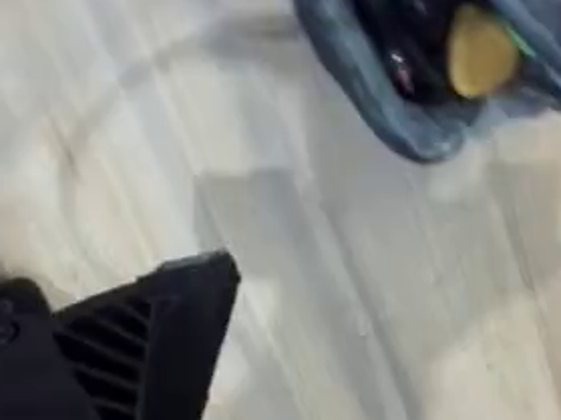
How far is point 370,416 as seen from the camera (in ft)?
1.402

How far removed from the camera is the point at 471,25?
0.323m

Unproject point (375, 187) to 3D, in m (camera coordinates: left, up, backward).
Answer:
(-0.050, 0.012, -0.384)

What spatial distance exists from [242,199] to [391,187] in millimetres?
78

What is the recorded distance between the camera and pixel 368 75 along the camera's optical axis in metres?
0.284

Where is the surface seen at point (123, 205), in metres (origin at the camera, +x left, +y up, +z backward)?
(0.078, 0.002, -0.392)

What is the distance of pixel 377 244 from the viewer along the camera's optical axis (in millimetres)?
394

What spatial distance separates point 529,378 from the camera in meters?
0.416

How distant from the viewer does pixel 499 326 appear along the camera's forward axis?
0.407 meters

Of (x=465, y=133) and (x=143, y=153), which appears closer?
(x=465, y=133)

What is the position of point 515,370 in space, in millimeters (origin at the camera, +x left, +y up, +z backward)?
(-137, -95, -415)

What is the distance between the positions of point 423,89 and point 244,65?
0.090 metres

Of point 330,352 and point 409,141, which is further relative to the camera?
point 330,352

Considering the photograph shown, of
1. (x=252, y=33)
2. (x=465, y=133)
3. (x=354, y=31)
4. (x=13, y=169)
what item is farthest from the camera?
(x=13, y=169)

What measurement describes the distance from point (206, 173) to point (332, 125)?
6.9 cm

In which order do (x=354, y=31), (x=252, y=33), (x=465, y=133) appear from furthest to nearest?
(x=252, y=33) → (x=465, y=133) → (x=354, y=31)

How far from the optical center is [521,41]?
0.328 meters

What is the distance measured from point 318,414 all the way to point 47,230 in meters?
0.179

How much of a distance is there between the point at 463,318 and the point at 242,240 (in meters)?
0.131

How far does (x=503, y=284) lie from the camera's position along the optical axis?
0.398 meters

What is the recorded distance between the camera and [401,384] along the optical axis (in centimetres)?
42.0

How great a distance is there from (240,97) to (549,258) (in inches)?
7.42
